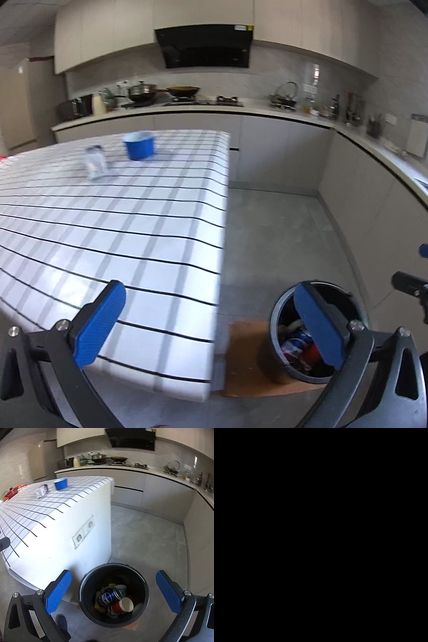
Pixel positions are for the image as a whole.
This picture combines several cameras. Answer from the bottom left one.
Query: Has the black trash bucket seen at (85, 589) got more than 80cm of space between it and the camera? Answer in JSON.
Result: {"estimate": false}
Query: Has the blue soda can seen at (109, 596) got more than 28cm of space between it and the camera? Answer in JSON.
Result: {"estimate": true}
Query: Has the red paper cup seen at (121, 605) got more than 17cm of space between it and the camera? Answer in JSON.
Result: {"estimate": true}
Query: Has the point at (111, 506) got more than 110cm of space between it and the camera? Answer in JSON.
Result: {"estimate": true}
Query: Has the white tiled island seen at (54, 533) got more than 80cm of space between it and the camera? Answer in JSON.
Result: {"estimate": false}
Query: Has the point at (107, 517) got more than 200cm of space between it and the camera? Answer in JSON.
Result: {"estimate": false}
